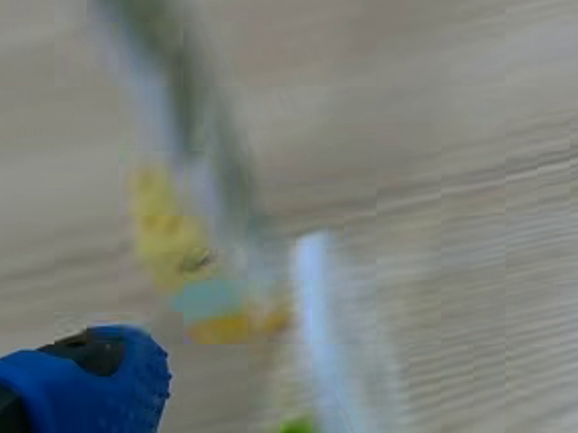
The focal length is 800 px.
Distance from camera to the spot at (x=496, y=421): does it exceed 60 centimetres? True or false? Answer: false
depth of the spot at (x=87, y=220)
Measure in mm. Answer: Somewhere near 346 millimetres.
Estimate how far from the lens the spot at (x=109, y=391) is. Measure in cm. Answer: About 10.1 centimetres from the camera.
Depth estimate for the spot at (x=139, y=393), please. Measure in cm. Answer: Somewhere near 10.7 centimetres.
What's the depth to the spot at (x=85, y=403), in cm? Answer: 9.7 centimetres.
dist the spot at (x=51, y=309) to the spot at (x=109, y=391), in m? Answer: 0.234 metres
